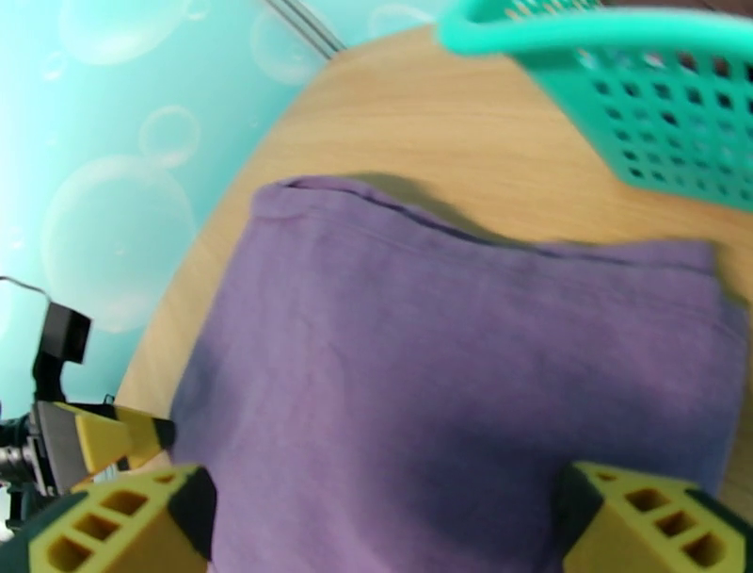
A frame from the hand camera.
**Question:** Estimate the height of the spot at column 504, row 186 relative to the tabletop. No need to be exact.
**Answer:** It's 0.00 m up.

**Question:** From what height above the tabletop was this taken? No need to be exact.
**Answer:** The camera is at 0.15 m.

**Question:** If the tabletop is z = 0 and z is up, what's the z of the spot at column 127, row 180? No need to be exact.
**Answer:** Its height is 0.14 m.

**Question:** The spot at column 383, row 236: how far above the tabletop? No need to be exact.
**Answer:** Its height is 0.02 m.

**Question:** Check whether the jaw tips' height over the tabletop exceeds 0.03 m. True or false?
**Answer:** true

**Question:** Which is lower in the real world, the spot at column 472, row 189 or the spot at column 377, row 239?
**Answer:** It's the spot at column 472, row 189.

